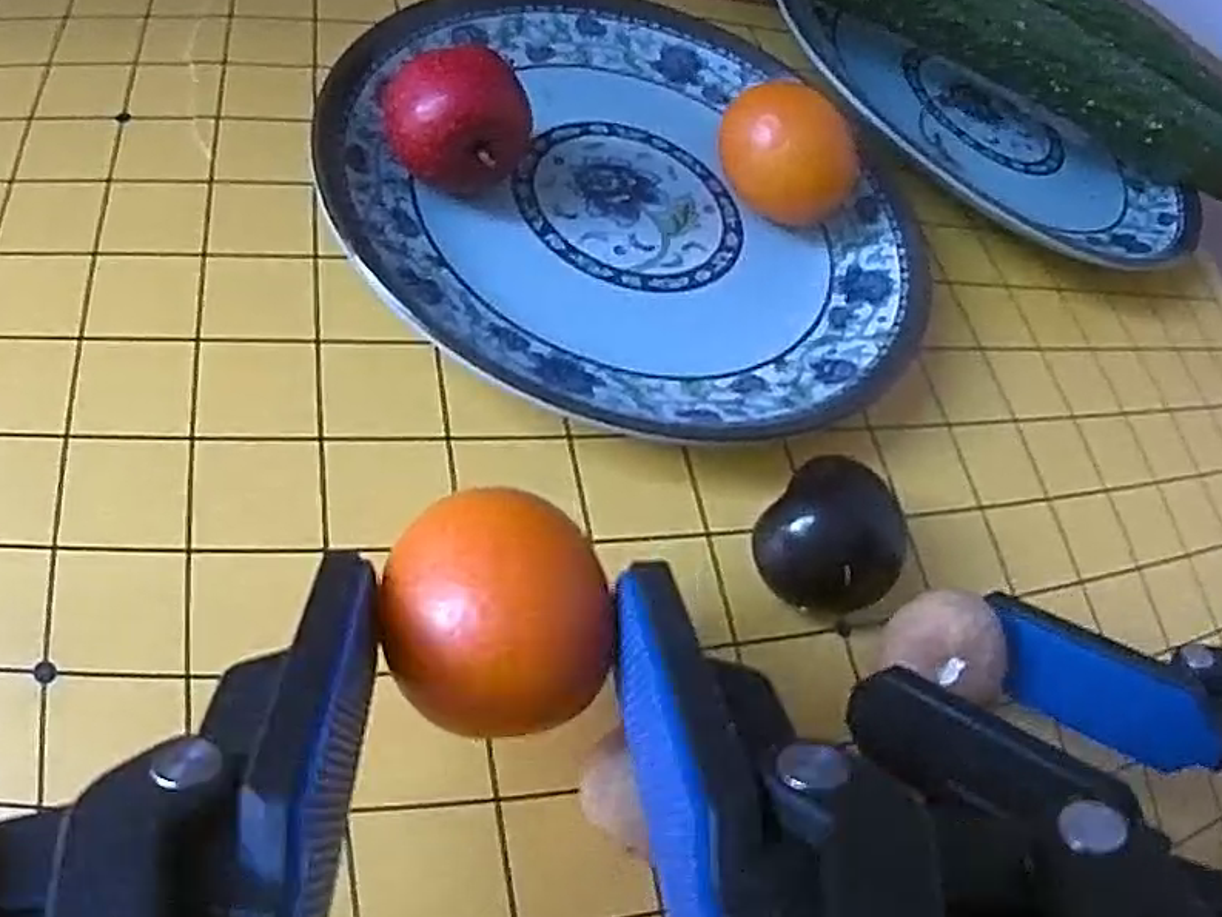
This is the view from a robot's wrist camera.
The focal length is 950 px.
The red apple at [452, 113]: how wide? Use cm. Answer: About 3.1 cm.
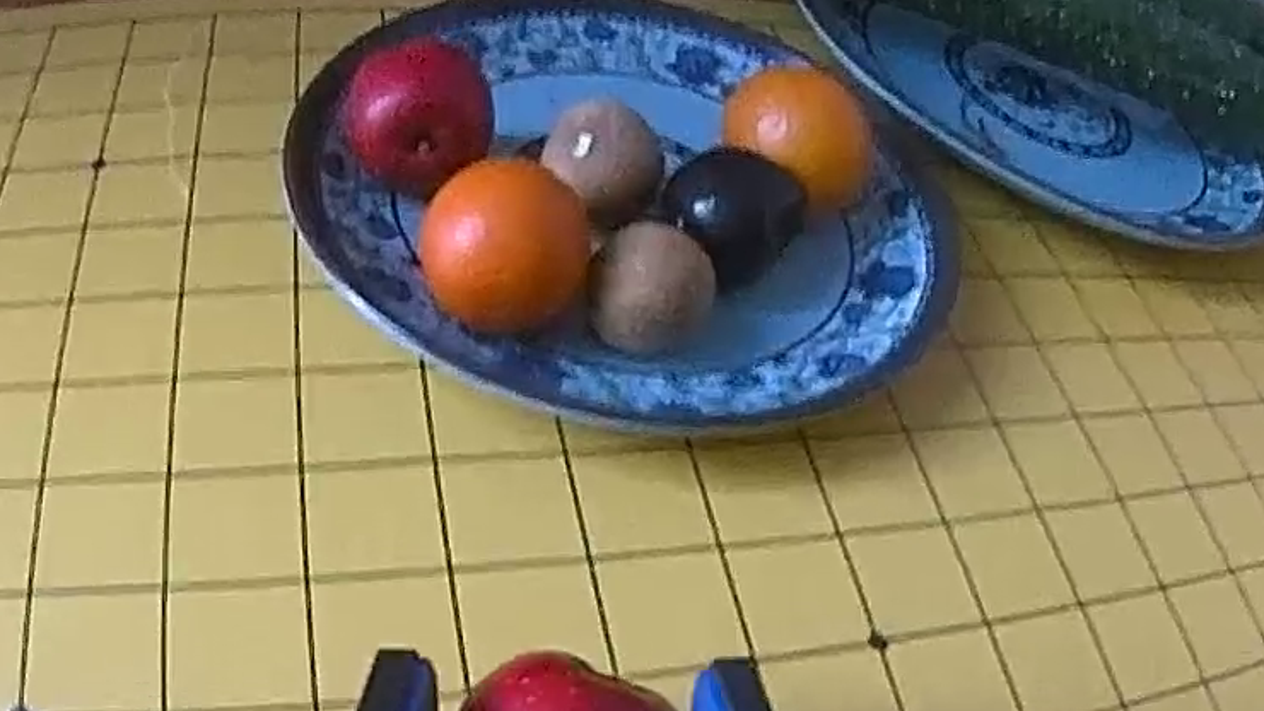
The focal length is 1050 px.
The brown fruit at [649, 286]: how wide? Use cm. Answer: About 2.4 cm.
